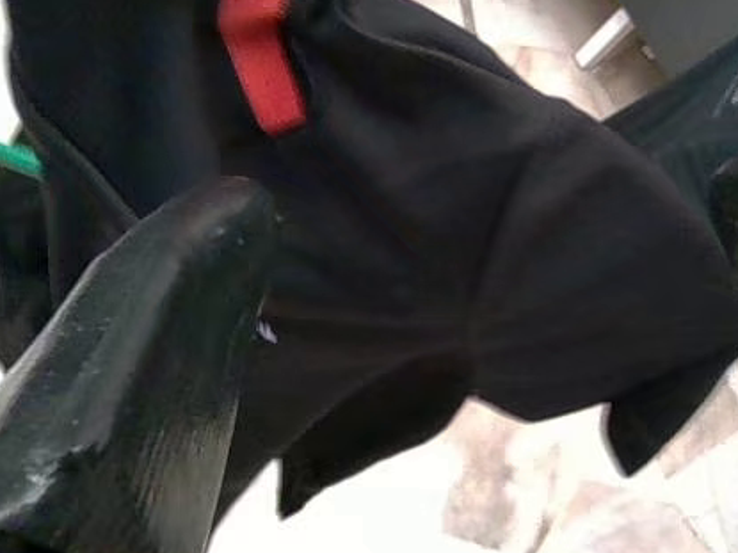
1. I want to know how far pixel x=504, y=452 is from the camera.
Maybe 101.7 cm.
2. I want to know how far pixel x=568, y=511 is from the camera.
Maybe 101.7 cm.
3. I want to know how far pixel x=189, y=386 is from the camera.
Maybe 7.3 cm.
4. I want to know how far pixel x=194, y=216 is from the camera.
Maybe 8.2 cm.
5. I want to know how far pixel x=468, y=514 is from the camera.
Maybe 96.5 cm.
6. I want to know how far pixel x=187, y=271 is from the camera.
Maybe 7.4 cm.
